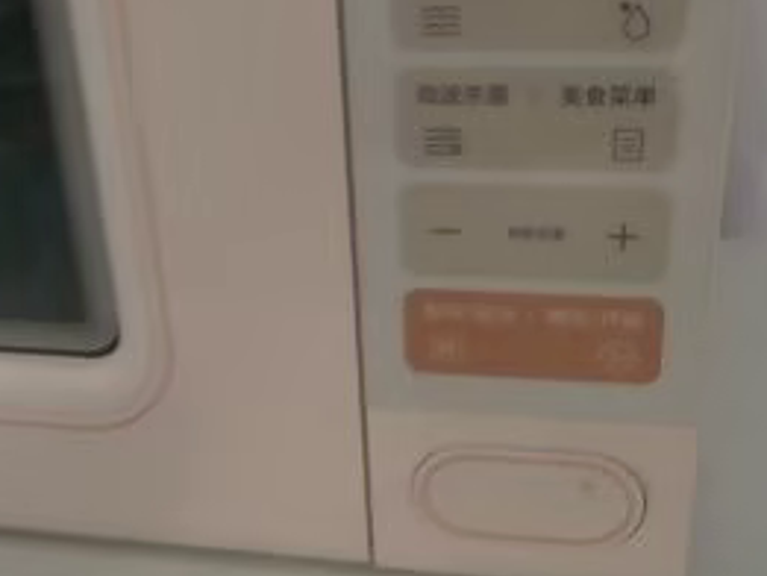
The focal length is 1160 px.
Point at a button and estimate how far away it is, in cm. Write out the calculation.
Location: (527, 495)
Opposite edges: (412, 491), (644, 501)
Apparent span = √((644 - 412)² + (501 - 491)²) = 232 px
Real span ≈ 5.7 cm
Depth = focal length × real span / apparent span = 1160 × 5.7 / 232 = 28.5 cm
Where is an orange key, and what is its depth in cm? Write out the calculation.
Location: (533, 336)
Opposite edges: (403, 330), (661, 343)
Apparent span = √((661 - 403)² + (343 - 330)²) = 258 px
Real span ≈ 5.9 cm
Depth = focal length × real span / apparent span = 1160 × 5.9 / 258 = 26.5 cm
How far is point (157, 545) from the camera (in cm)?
34.3
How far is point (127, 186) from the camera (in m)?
0.275
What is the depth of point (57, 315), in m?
0.301
